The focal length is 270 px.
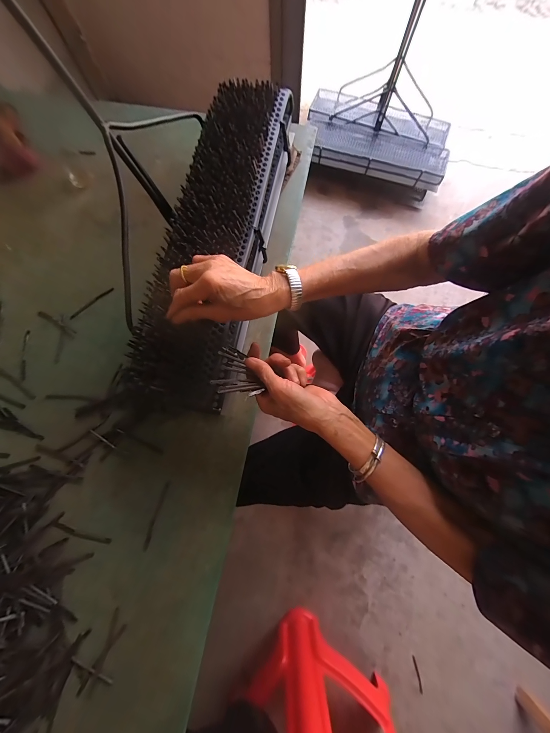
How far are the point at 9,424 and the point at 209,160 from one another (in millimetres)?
573

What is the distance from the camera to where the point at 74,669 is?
0.367 m

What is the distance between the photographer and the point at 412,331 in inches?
15.89

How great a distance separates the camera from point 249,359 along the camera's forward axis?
0.351m

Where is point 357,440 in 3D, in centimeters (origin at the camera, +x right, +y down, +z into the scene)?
(9.5, 8.6, 30.7)

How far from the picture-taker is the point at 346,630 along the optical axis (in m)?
0.930

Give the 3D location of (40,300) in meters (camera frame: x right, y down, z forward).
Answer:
(-0.464, -0.130, 0.527)

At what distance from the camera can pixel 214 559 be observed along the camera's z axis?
0.406 meters

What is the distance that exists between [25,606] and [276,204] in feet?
2.530

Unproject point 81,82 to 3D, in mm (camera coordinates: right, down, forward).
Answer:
(-688, -1010, 948)

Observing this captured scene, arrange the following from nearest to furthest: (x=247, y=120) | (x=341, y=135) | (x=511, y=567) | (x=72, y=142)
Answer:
(x=511, y=567)
(x=247, y=120)
(x=72, y=142)
(x=341, y=135)

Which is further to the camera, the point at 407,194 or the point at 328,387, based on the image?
the point at 407,194

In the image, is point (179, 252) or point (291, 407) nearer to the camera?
point (291, 407)

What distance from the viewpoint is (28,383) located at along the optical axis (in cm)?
48.5

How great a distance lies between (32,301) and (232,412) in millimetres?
462

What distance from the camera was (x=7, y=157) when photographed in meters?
0.582

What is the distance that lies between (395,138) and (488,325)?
133.4 centimetres

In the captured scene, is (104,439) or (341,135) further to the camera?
(341,135)

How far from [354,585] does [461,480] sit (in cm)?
90.9

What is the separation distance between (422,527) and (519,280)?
270 millimetres

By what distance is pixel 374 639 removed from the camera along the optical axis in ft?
2.895

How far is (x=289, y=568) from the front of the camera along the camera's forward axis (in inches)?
35.93

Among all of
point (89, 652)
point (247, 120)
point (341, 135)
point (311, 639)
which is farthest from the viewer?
point (341, 135)
